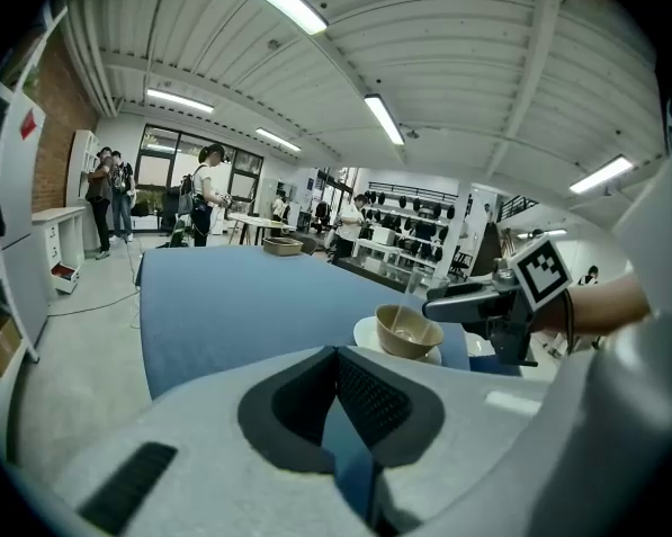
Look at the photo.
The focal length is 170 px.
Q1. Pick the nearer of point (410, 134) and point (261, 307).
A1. Point (261, 307).

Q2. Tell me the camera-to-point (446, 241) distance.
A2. 3.27 m.

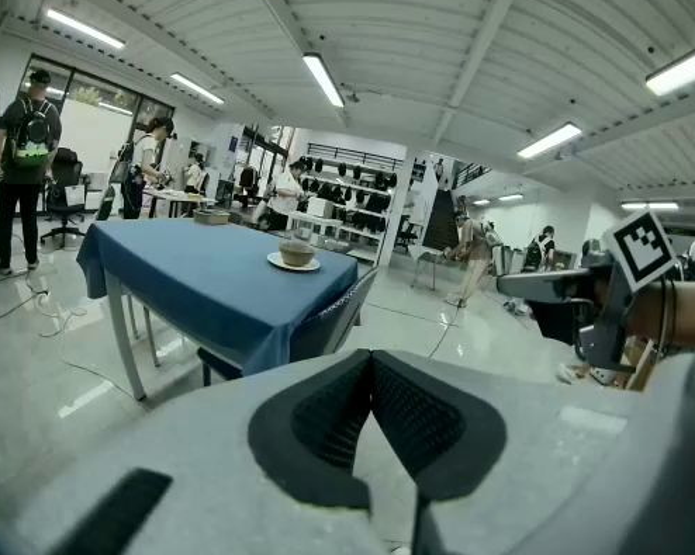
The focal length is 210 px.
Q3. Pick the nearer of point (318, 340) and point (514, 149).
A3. Point (318, 340).

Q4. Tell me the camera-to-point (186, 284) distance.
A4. 0.36 m.

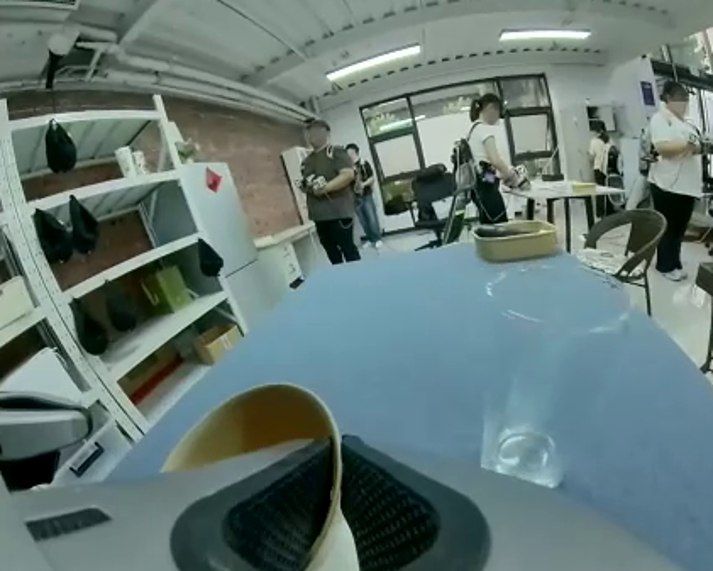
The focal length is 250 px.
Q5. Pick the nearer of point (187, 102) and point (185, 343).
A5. Point (185, 343).

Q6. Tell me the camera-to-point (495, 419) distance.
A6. 0.19 m.

